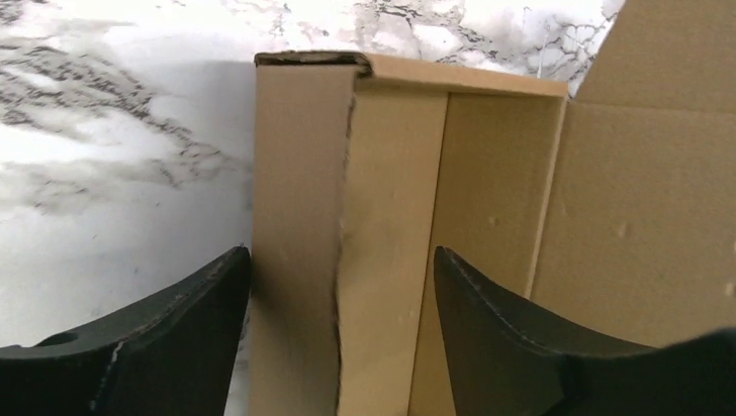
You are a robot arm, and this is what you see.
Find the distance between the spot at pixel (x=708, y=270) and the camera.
12.9 cm.
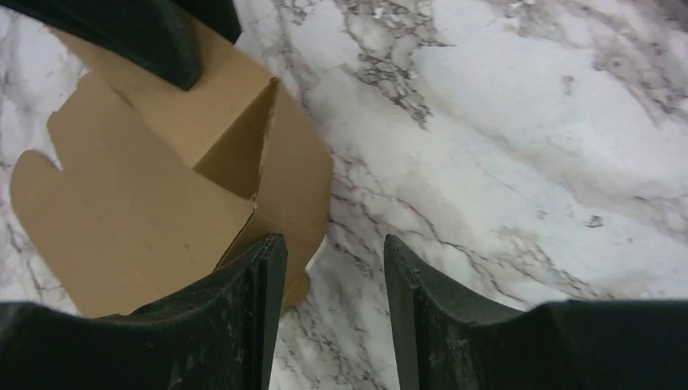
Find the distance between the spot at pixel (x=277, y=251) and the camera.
12.8 cm.
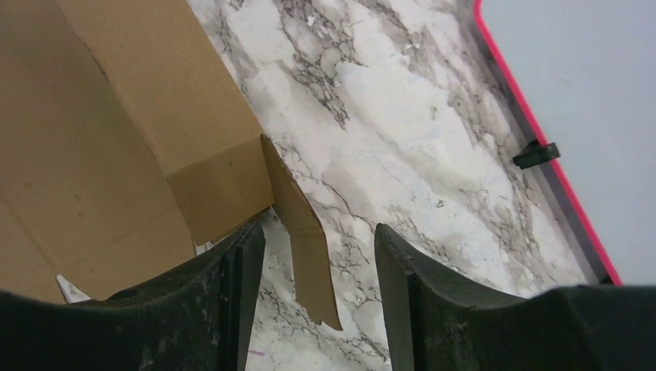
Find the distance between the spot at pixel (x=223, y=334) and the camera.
9.2 cm.
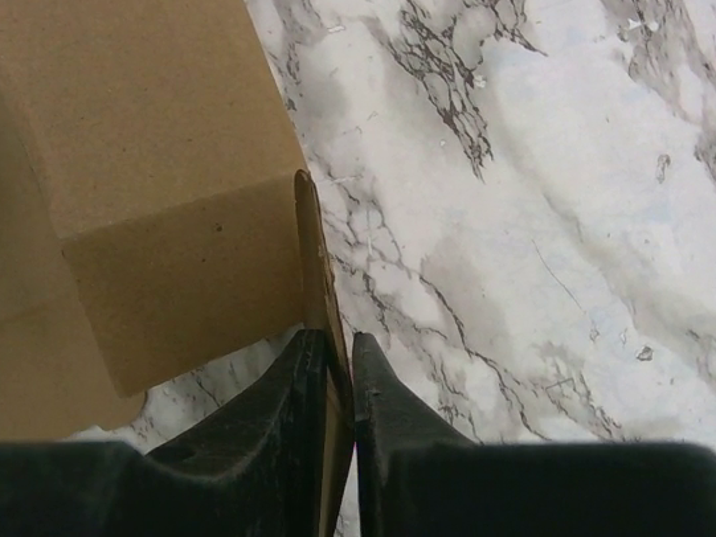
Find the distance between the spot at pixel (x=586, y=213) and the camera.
23.4 cm.
